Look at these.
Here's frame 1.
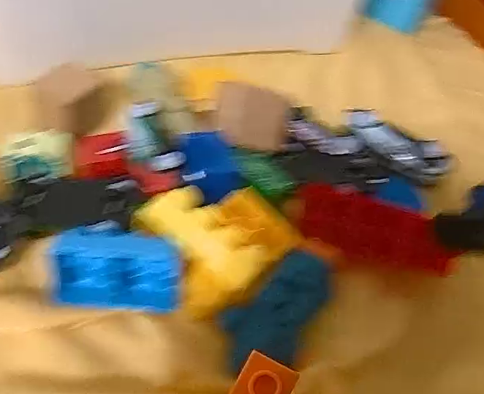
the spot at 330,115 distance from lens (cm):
32.4
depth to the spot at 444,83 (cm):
37.4
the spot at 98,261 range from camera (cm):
20.0
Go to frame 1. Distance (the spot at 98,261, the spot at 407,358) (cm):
13.1
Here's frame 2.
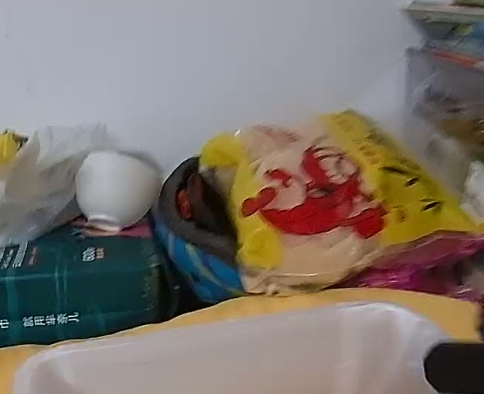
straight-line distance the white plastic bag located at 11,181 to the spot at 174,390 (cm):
30.0
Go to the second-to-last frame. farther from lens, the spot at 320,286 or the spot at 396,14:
spot at 396,14
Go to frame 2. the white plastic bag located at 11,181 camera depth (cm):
52.0
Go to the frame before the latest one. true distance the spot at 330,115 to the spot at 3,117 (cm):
18.6
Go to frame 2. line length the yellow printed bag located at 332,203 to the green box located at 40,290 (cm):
29.8
